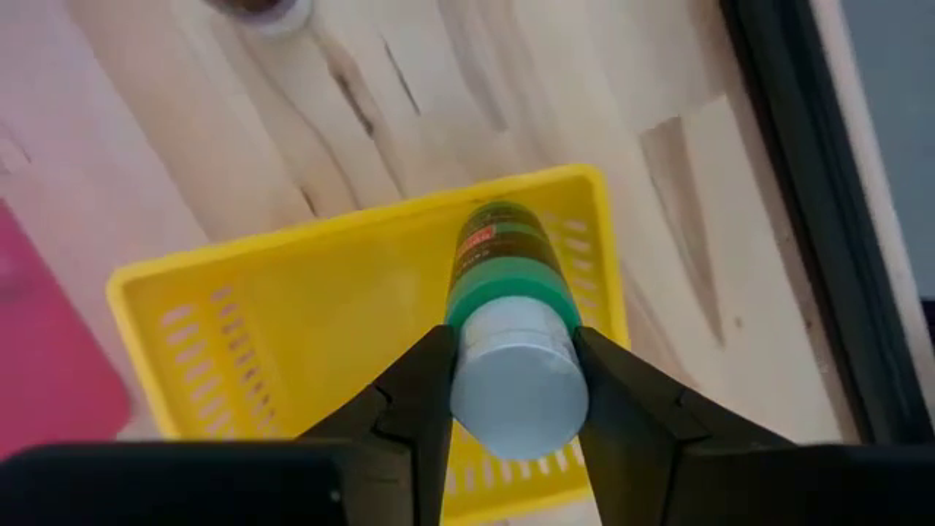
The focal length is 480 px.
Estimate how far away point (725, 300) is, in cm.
21.5
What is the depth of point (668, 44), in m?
0.191
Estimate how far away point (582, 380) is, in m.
0.087
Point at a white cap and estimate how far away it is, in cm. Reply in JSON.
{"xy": [517, 387], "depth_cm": 8.6}
